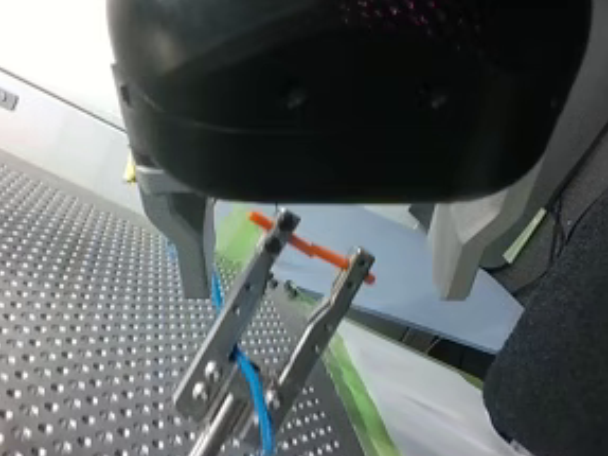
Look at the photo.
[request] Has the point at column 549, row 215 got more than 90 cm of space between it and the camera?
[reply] Yes
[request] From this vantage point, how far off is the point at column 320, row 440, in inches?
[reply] 18.1 in
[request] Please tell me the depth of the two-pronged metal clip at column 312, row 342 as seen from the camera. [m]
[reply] 0.180 m
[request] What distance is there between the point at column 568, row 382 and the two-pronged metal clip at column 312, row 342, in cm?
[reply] 71.8 cm
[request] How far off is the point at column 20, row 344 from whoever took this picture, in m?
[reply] 0.371 m
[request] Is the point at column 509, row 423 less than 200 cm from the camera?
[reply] Yes
